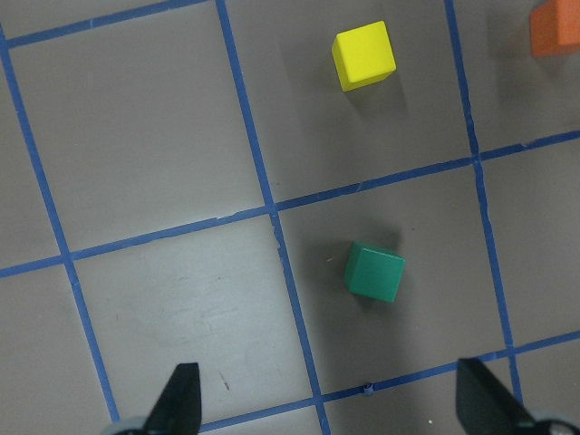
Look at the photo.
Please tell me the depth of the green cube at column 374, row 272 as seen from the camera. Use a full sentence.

The camera's distance to the green cube at column 374, row 272 comes out to 44.3 cm.

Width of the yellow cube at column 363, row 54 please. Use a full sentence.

A gripper closing on the yellow cube at column 363, row 54 needs an opening of about 6.2 cm.

